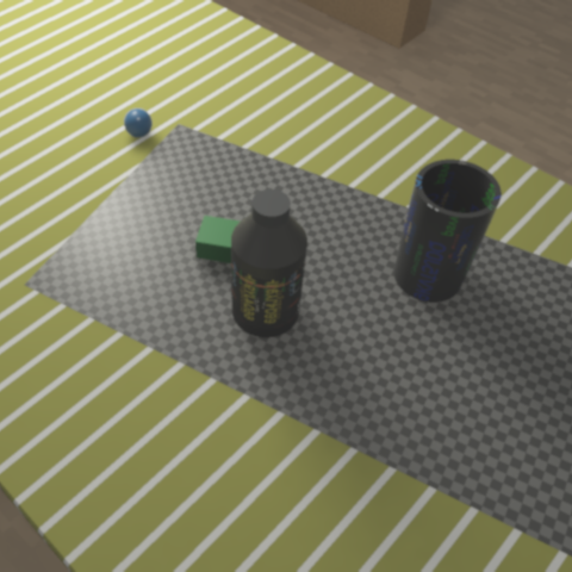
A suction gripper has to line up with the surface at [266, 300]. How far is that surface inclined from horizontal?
About 90 degrees.
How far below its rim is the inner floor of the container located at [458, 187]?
About 11 cm.
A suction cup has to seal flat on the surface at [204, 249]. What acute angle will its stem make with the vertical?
About 89 degrees.
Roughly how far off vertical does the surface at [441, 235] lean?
About 1 degree.
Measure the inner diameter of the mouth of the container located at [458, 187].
About 6 cm.
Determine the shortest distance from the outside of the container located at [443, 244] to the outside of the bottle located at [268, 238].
About 10 cm.
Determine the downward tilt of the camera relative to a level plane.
About 51 degrees.
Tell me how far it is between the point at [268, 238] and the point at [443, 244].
About 16 cm.
